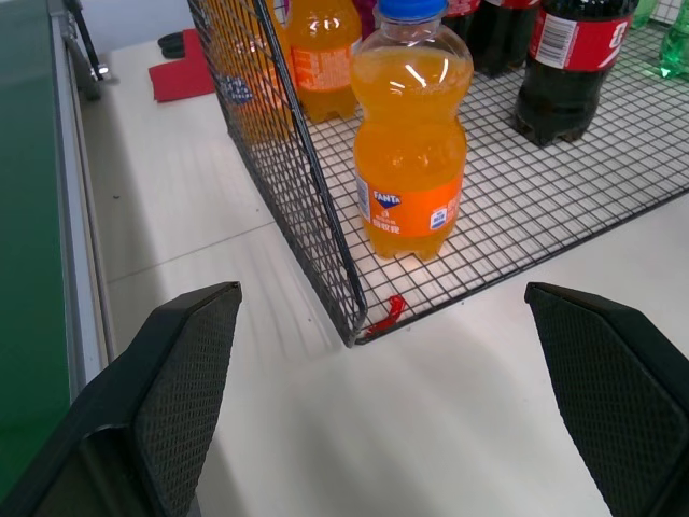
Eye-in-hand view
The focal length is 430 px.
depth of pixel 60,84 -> 13.2 inches.
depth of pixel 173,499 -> 2.5 inches.
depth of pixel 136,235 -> 12.4 inches.
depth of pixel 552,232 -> 11.2 inches.
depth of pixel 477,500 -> 7.3 inches.
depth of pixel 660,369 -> 2.5 inches.
